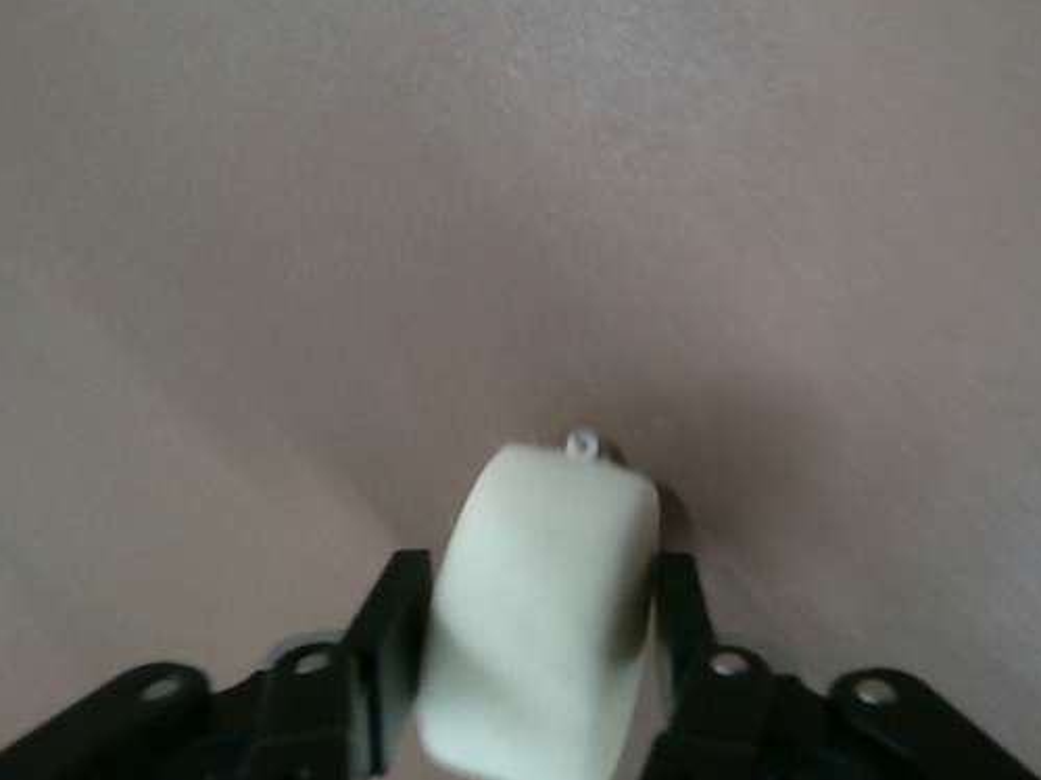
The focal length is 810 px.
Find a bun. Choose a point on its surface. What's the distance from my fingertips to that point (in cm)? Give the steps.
Where the fingertips would meet: pixel (539, 627), depth ≈ 16.4 cm
Bun: pixel (545, 637), depth ≈ 13.1 cm
Ahead = object depth − fingertip depth = 13.1 − 16.4 = -3.3 cm
Right of the fingertips ≈ 0.3 cm
Down from the fingertips ≈ -1.1 cm
Straight-line distance = √(ahead² + right² + down²) = √((-3.3)² + 0.3² + (-1.1)²) = 3.5 cm
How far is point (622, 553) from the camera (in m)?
0.14
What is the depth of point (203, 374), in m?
0.18
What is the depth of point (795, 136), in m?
0.15
